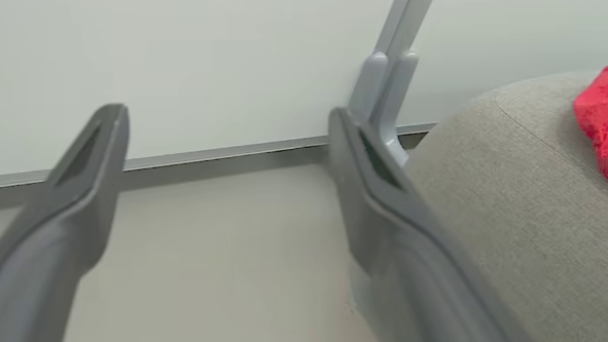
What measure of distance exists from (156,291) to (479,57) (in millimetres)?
630

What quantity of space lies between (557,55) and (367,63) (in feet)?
1.50

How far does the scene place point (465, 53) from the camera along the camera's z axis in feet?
2.78

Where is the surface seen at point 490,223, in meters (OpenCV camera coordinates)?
(0.160, 0.043, 0.487)

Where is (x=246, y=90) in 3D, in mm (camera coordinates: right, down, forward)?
(-73, -103, 646)

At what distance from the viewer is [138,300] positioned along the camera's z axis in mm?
557

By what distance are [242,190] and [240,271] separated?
144mm

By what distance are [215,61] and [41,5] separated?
0.21 m

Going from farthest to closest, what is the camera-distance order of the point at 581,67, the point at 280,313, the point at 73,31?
1. the point at 581,67
2. the point at 280,313
3. the point at 73,31

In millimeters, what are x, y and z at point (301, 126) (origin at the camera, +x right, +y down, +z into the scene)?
(-3, -65, 754)

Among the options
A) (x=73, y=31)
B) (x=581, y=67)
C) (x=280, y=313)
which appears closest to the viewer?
(x=73, y=31)

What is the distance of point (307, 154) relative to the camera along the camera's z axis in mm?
865

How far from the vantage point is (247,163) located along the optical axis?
79.2 centimetres

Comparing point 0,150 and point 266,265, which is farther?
point 266,265

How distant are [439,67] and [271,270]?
42.5 cm

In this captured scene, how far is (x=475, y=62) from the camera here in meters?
0.87

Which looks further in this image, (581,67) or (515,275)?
(581,67)

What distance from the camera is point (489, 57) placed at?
88.5 cm

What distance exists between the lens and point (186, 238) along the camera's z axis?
64.3 cm

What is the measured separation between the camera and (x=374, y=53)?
728 millimetres

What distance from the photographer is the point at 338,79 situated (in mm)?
729

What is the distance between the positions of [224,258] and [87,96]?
262 mm
